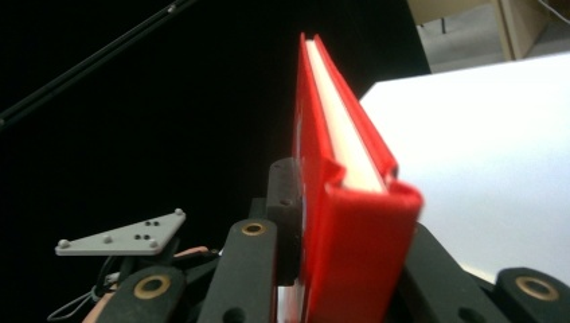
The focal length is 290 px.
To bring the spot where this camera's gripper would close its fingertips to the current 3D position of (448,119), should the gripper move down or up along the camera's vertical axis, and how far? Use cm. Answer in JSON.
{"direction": "up", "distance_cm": 6.0}

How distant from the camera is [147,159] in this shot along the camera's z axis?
1.035m

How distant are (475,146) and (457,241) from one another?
0.121 meters

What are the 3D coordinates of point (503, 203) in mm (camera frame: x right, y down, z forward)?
(185, 36, 245)

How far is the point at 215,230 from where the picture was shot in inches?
46.24

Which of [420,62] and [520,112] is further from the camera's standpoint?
[420,62]

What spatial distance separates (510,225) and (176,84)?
3.494 ft

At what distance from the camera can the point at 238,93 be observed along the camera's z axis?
118.2cm

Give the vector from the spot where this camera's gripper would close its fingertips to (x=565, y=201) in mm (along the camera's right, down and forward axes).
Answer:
(203, 23, 107)

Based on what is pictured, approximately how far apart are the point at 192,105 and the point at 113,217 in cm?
47.9

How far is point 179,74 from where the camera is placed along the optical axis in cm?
106.4

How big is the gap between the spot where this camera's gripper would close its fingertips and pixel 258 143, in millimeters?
1138

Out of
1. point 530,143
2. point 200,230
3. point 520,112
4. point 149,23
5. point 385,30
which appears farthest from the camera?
point 385,30

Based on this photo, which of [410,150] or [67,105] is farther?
[67,105]

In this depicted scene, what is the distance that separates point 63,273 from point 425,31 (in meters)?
2.661

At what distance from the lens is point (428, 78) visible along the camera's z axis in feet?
1.529

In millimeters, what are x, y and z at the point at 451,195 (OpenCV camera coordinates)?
(160, 33, 280)

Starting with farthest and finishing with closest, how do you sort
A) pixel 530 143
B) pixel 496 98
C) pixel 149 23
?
pixel 149 23
pixel 496 98
pixel 530 143

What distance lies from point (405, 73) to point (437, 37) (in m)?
0.902

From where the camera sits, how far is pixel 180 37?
105.8 centimetres

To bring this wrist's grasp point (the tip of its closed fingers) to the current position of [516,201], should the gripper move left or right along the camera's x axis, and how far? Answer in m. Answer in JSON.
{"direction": "right", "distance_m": 0.183}

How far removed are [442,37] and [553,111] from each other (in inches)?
83.68

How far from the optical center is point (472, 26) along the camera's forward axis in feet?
6.285

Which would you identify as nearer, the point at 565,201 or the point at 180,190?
the point at 565,201

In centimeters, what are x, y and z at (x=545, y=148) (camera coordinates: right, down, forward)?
(23.4, -1.1, 26.0)

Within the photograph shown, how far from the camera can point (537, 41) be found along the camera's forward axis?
1.422 meters

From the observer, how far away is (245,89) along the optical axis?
3.916 ft
